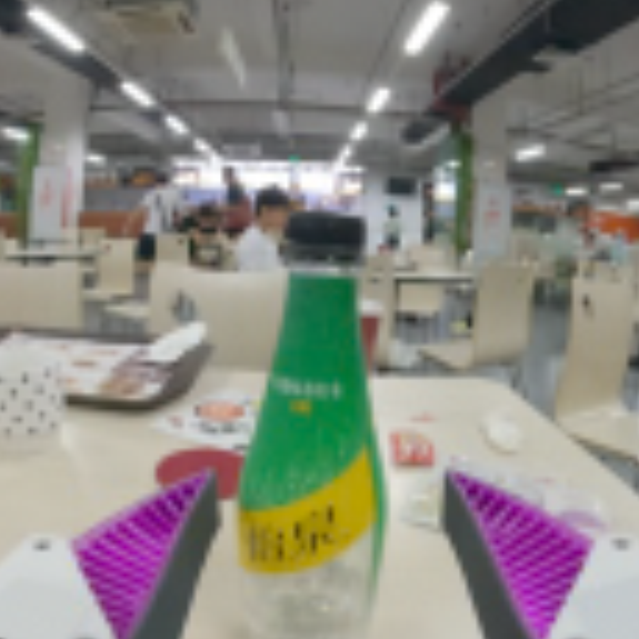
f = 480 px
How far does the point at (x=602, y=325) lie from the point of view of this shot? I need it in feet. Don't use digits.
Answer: Four feet.
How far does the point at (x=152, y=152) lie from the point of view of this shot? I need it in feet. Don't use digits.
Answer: Twenty-four feet.
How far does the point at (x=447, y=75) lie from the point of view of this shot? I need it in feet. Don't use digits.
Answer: Twenty feet.
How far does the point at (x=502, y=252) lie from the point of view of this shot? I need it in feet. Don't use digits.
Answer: Twenty-two feet.
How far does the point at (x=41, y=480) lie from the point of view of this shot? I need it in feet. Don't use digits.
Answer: One foot.
